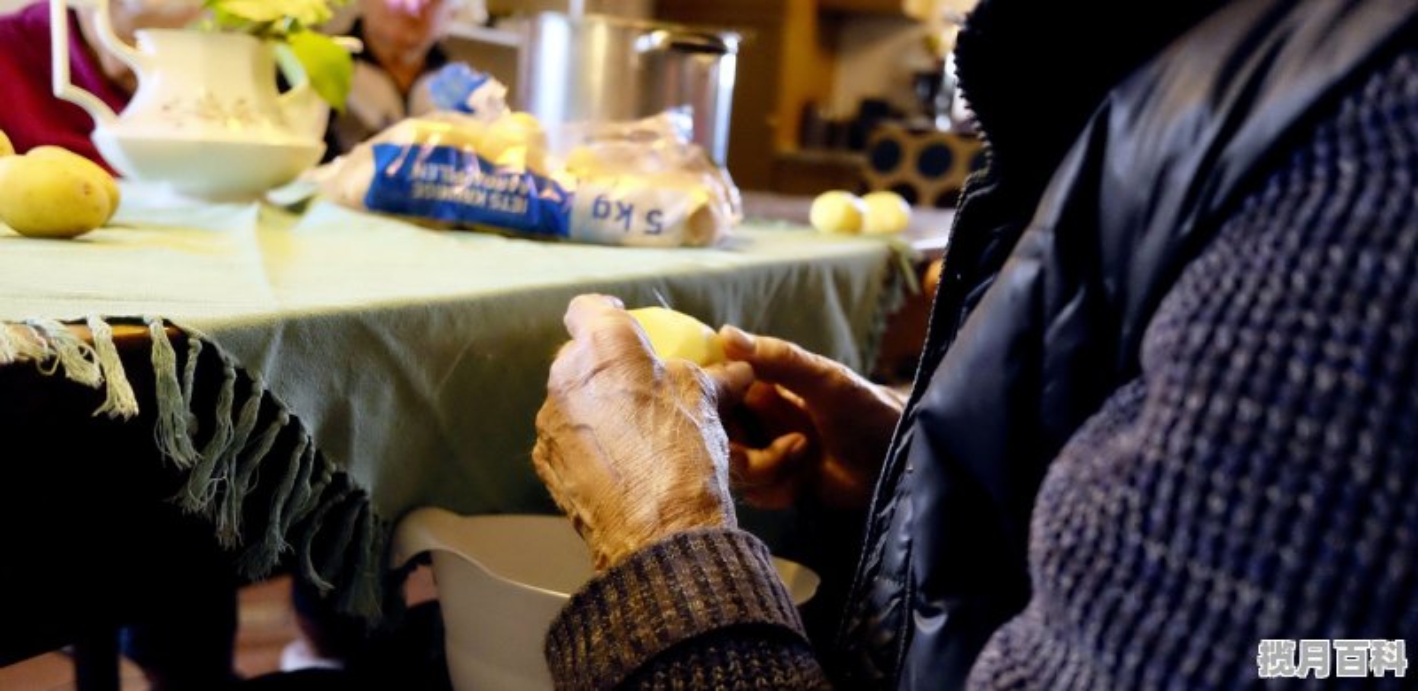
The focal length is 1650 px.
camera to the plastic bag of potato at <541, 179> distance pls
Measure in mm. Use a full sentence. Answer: The plastic bag of potato at <541, 179> is at a depth of 1421 mm.
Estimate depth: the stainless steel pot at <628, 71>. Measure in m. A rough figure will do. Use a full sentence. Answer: The camera sees the stainless steel pot at <628, 71> at a depth of 1.89 m.
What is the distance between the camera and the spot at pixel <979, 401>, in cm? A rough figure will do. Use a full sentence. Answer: Along the camera's viewing axis, the spot at pixel <979, 401> is 86 cm out.
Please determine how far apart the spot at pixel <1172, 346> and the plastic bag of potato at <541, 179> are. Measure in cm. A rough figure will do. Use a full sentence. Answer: The distance of the spot at pixel <1172, 346> from the plastic bag of potato at <541, 179> is about 76 cm.
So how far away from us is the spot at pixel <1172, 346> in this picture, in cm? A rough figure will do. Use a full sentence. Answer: The distance from the camera to the spot at pixel <1172, 346> is 77 cm.
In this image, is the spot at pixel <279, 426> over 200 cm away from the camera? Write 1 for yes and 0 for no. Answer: 0
